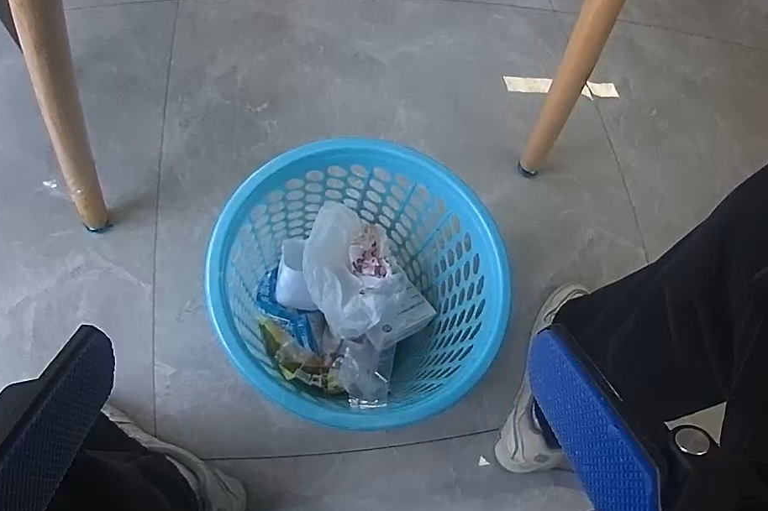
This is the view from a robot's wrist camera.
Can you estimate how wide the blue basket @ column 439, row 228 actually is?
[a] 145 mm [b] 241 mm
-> [b]
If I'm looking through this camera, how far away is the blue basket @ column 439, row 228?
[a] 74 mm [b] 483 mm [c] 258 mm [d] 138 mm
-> [b]
